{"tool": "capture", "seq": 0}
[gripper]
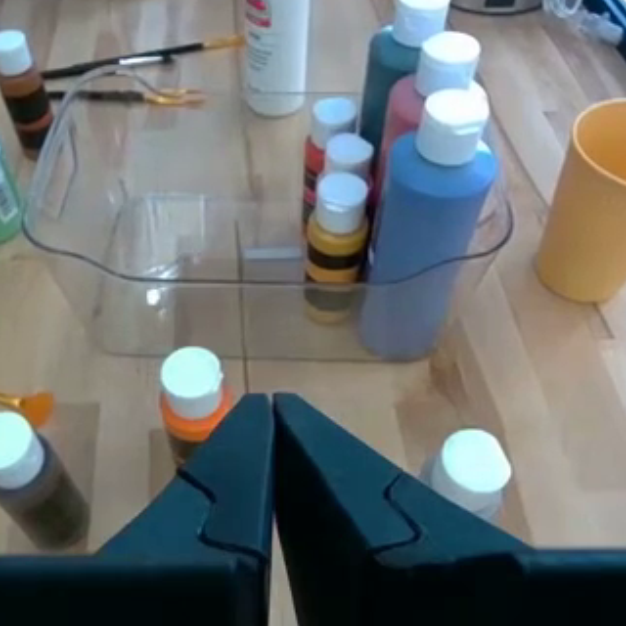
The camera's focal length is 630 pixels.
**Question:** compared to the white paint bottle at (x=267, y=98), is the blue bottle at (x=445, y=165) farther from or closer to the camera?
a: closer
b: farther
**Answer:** a

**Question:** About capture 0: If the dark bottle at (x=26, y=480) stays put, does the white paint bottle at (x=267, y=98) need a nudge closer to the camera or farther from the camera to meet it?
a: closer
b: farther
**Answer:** a

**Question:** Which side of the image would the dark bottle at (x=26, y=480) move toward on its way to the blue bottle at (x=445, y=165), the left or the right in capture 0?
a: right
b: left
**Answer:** a

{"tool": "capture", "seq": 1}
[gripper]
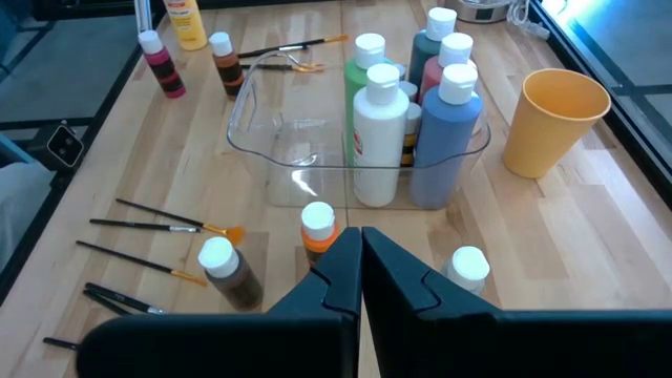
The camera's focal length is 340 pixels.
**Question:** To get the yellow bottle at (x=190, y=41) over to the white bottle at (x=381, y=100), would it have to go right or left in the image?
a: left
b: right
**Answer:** b

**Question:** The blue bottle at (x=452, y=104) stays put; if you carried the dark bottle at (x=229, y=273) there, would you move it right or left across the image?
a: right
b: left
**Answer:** a

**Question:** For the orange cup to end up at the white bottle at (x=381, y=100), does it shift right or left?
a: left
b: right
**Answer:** a

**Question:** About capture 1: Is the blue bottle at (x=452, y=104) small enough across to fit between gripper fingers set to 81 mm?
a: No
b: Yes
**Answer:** b

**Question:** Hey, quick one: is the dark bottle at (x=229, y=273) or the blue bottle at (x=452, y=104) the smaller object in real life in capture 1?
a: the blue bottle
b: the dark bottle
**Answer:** b

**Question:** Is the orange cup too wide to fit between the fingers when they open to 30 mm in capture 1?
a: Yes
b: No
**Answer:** a

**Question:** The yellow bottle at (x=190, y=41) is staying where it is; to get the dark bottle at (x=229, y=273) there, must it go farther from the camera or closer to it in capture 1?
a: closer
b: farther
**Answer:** b

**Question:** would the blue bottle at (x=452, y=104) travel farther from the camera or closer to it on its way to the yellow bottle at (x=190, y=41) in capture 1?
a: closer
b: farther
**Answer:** b

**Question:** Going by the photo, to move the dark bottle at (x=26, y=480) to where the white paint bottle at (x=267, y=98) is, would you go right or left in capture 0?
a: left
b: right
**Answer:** b

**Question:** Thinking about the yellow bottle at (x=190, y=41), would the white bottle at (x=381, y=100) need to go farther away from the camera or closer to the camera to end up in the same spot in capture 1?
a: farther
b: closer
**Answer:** a

